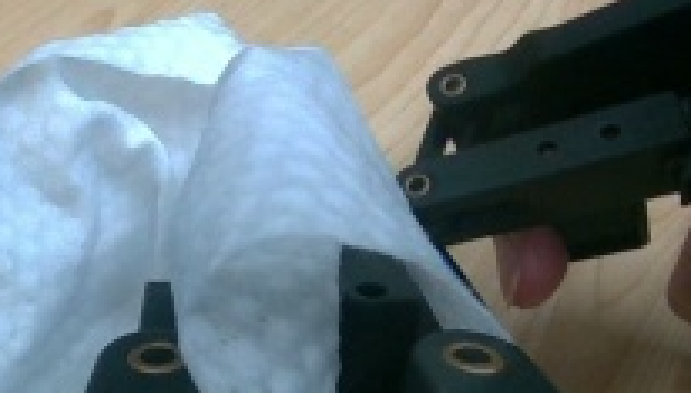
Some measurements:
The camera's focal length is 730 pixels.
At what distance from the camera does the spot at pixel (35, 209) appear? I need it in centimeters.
10.2 centimeters
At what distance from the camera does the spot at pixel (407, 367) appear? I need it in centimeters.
7.4 centimeters
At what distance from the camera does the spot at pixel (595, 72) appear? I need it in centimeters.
14.2 centimeters
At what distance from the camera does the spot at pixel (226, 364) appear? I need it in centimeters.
7.2 centimeters
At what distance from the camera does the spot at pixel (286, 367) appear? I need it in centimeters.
7.6 centimeters
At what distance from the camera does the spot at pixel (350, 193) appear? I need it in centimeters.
8.5 centimeters
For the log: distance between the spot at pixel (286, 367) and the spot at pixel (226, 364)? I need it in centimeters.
0.7 centimeters
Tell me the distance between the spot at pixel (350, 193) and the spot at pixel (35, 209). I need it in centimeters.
5.0 centimeters
